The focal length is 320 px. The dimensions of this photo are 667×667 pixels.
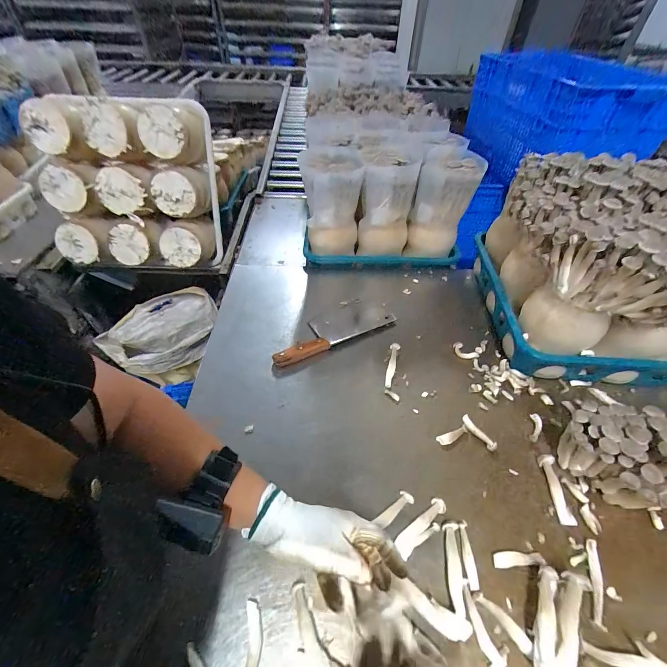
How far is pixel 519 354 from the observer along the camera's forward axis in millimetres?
632

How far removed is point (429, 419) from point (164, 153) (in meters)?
0.850

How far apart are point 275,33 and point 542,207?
2.113 metres

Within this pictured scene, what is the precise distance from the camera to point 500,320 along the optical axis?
70.2 cm

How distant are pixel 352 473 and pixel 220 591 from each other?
22.9cm

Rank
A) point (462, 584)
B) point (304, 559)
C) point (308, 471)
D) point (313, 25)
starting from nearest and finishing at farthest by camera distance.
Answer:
point (304, 559) < point (462, 584) < point (308, 471) < point (313, 25)

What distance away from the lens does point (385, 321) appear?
2.465 ft

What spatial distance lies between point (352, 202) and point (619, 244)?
1.680 ft

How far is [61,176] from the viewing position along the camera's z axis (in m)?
0.779

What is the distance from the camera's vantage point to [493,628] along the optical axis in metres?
0.389

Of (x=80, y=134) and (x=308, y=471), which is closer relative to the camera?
(x=308, y=471)

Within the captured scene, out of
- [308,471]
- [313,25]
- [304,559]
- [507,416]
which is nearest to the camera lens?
[304,559]

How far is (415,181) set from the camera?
27.44 inches

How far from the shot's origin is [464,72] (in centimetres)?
204.4

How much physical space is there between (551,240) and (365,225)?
42.9 centimetres

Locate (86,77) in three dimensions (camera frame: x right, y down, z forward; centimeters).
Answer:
(-102.4, -106.1, 131.7)

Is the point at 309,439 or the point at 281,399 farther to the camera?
the point at 281,399

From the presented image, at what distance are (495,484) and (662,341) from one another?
1.309 ft

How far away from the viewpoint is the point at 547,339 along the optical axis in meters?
0.598

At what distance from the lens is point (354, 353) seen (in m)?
0.676

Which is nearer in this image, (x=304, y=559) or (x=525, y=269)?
(x=304, y=559)

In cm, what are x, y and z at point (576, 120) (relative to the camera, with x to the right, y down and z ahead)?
(74.9, -65.7, 97.7)

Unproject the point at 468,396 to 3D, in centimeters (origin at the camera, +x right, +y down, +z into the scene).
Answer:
(26.3, 12.3, 61.8)
